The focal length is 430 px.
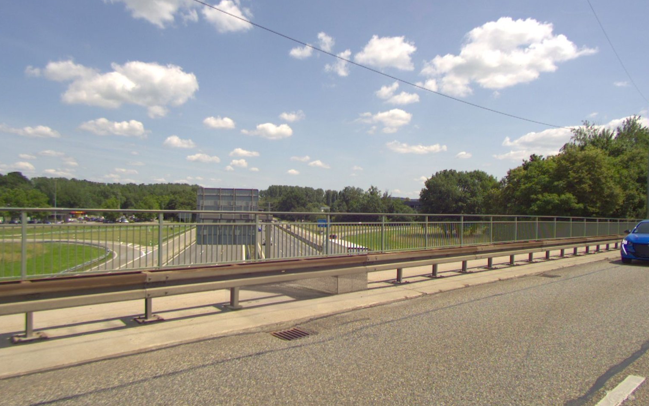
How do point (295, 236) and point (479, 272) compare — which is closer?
point (479, 272)

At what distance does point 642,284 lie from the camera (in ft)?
31.9

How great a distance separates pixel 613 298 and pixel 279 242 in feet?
23.4

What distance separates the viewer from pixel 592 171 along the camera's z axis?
39.5 metres

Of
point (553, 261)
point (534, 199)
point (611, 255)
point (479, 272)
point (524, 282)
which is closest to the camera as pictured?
point (524, 282)

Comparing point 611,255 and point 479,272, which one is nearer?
point 479,272

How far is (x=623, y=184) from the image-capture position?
1562 inches

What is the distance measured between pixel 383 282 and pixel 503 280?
123 inches

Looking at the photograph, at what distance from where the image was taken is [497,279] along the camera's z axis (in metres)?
9.92

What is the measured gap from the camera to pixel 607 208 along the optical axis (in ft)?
128

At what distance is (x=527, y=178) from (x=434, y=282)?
38622 mm

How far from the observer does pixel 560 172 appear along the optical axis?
40.9 metres

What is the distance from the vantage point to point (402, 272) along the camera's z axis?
356 inches

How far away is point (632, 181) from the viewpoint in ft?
139

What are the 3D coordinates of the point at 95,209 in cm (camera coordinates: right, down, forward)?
(-440, 12, 794)

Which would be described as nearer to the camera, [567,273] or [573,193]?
[567,273]

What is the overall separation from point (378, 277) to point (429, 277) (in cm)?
121

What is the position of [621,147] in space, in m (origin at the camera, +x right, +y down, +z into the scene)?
(40.54, -7.21, 60.48)

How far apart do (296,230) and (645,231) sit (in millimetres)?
11784

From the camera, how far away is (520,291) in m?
8.45

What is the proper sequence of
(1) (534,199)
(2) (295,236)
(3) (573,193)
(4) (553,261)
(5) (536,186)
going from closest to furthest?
(2) (295,236), (4) (553,261), (3) (573,193), (5) (536,186), (1) (534,199)

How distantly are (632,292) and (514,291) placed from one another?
238cm

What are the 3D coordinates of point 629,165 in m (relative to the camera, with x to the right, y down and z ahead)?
(33.79, -3.97, 48.98)
